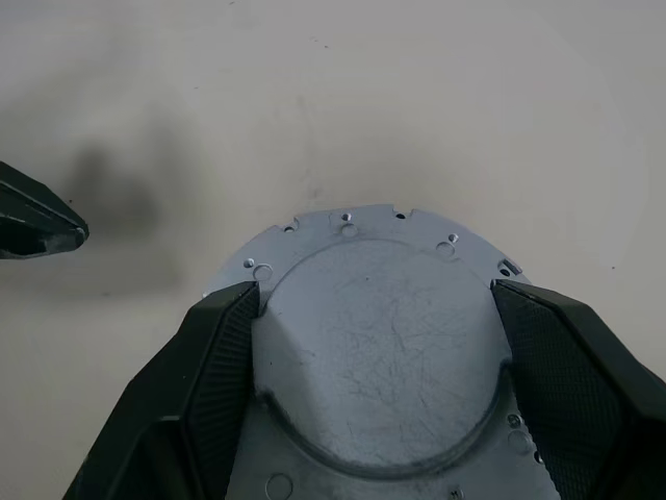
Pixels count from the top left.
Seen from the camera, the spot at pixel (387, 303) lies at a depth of 9.5 centimeters.
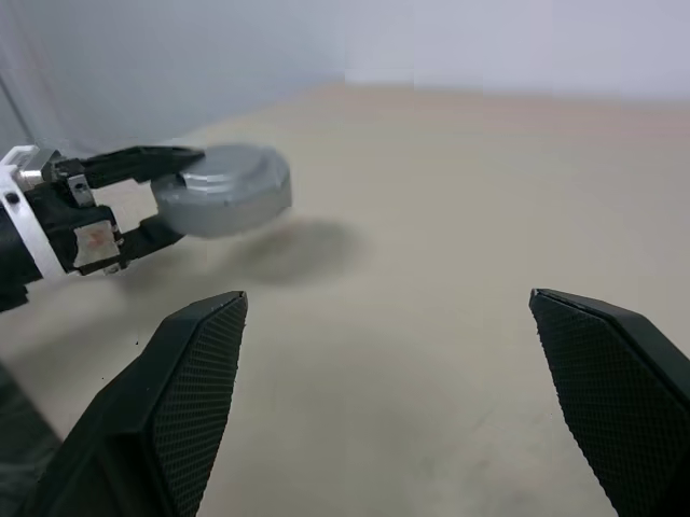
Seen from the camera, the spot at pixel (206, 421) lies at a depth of 7.4 centimeters.
